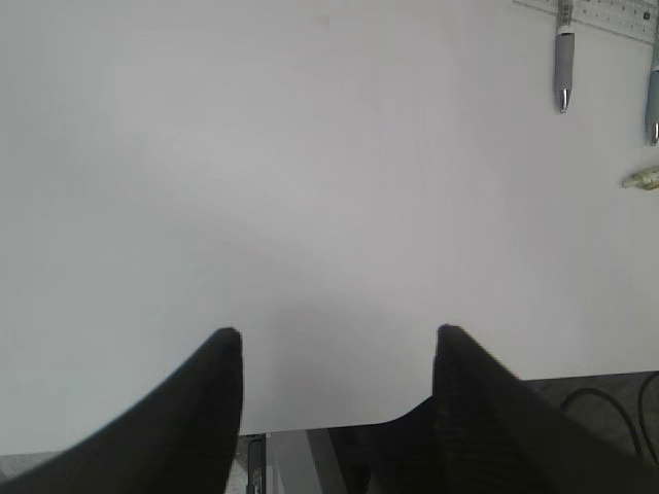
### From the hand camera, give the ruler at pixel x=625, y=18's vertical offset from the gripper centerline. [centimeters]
8.4 up

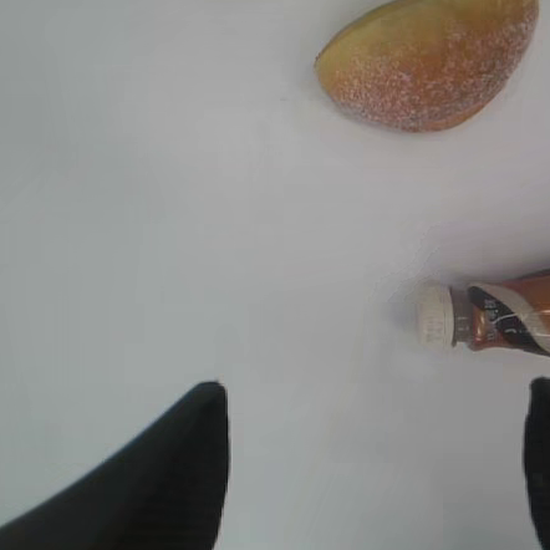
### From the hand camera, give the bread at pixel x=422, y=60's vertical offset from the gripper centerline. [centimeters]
5.8 up

